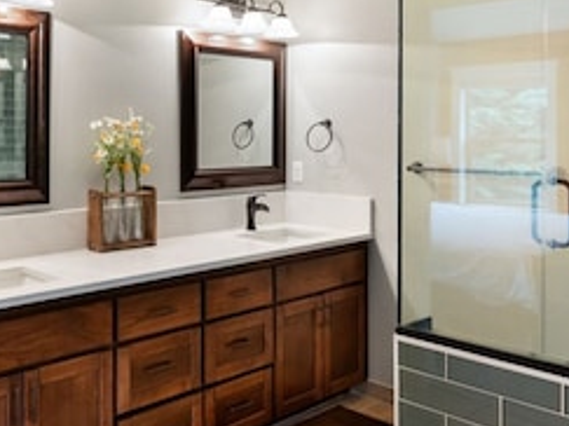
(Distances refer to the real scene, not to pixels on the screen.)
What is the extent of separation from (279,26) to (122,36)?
1049 millimetres

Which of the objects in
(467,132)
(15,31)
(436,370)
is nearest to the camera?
(436,370)

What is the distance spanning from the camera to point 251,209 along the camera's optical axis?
364cm

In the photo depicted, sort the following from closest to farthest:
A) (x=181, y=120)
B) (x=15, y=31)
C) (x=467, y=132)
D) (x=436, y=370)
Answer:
(x=436, y=370), (x=467, y=132), (x=15, y=31), (x=181, y=120)

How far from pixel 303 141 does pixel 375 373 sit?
4.41ft

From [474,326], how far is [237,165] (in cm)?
212

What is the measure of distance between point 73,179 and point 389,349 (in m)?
1.93

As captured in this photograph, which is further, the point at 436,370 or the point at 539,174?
the point at 539,174

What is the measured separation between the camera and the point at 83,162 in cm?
286

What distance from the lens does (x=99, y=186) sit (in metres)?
2.94

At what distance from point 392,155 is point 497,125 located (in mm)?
1490

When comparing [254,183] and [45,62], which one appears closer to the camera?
[45,62]

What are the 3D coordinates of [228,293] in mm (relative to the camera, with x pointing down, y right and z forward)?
(342, -271, 2833)

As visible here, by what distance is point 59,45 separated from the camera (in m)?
2.71

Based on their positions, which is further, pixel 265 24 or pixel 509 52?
pixel 265 24

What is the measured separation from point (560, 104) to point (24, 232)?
2038 mm

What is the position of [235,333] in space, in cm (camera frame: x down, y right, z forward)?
(52, -25, 290)

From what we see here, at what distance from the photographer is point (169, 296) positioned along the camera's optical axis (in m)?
2.58

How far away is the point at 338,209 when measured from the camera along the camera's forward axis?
12.4 ft

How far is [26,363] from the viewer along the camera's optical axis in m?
2.09

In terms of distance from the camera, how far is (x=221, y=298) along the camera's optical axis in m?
2.80

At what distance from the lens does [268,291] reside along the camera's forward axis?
120 inches

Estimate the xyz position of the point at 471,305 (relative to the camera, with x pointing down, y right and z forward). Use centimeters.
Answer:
(22, 45, 183)
